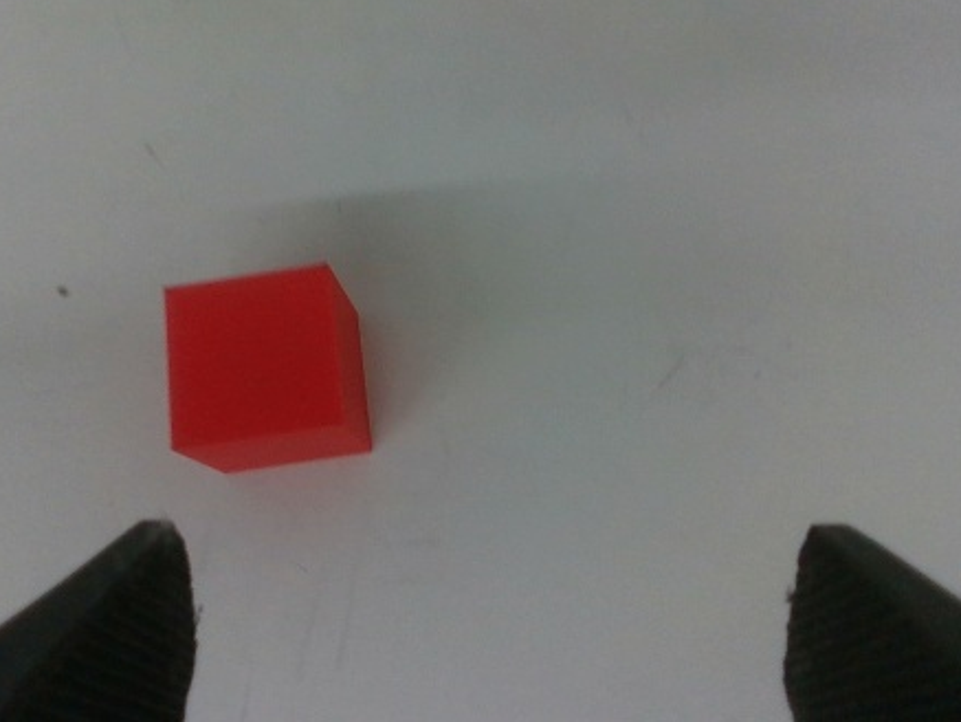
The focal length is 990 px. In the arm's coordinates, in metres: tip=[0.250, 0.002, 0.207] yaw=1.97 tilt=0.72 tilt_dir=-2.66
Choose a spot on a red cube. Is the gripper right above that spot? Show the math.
Red cube: pixel (269, 406)
Spot straight below the gripper: (505, 667)
Error right in the picture ≈ -0.062 m
Error up in the picture ≈ 0.065 m
Picture right, in the arm's axes = (cos(yaw), sin(yaw)) = (cos(1.97), sin(1.97)) = (-0.389, 0.921)
Picture up, in the arm's axes = (-sin(yaw), cos(yaw)) = (-0.921, -0.389)
Move = error right × picture right + error up × picture up = -0.062 × (-0.389, 0.921) + 0.065 × (-0.921, -0.389) = (-0.036, -0.082) m
Target = tip + move = (0.250, 0.002) + (-0.036, -0.082) = (0.214, -0.080) m
Length of the move = √((-0.036)² + (-0.082)²) = 0.090 m
Lined up (within 0.02 m)? 0.090 ≥ 0.02, so no
